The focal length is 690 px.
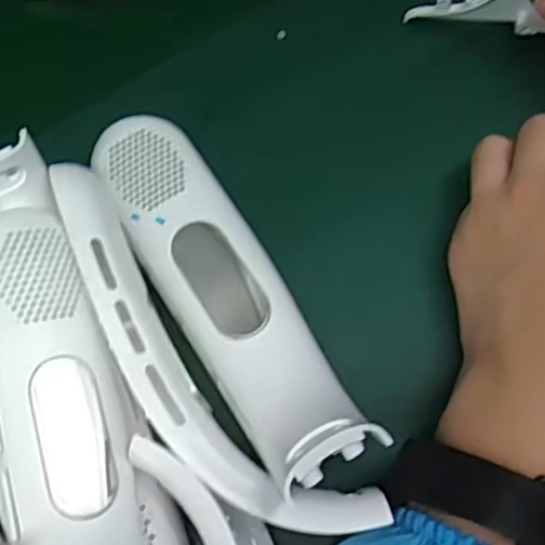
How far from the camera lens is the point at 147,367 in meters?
0.27

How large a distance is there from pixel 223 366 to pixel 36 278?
0.274 feet

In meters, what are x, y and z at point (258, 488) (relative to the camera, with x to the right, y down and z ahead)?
(-0.005, 0.079, 0.256)

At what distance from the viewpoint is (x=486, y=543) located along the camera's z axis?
0.772 ft

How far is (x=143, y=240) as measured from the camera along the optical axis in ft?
1.03

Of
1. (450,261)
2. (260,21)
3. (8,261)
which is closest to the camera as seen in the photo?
(8,261)

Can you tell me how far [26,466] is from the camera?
24.6cm

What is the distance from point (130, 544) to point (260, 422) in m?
0.07

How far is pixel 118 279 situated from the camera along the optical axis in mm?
277

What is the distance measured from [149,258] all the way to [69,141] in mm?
76

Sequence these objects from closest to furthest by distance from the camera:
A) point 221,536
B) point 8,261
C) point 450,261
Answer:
point 221,536
point 8,261
point 450,261

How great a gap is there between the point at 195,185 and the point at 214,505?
0.14 m

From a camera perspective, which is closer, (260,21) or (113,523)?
(113,523)

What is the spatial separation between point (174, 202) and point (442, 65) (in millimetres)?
151

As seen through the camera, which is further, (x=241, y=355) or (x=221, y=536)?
(x=241, y=355)

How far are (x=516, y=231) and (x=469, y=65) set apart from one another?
0.11 m

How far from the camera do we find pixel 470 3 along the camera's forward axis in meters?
0.33

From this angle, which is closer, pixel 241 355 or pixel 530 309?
pixel 530 309

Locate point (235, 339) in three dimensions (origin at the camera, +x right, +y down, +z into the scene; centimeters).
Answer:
(-1.6, 2.8, 29.3)

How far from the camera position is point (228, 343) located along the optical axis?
0.29 metres

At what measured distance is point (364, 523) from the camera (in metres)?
0.25

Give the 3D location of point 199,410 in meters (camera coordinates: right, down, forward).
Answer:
(-0.029, 0.054, 0.271)

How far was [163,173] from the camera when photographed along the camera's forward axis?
318 mm
